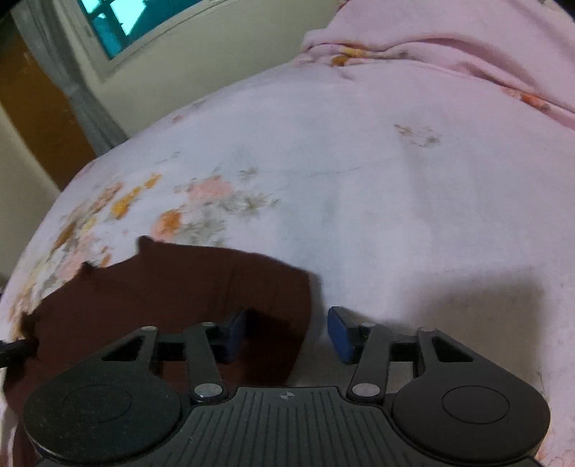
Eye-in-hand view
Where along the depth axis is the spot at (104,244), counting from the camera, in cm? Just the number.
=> 31.4
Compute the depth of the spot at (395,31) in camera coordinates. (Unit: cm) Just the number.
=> 27.0
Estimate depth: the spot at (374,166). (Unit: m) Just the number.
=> 0.206
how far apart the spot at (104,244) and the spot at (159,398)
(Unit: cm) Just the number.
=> 35.7
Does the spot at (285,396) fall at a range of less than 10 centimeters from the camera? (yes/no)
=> Yes
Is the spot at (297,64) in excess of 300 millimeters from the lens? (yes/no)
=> Yes
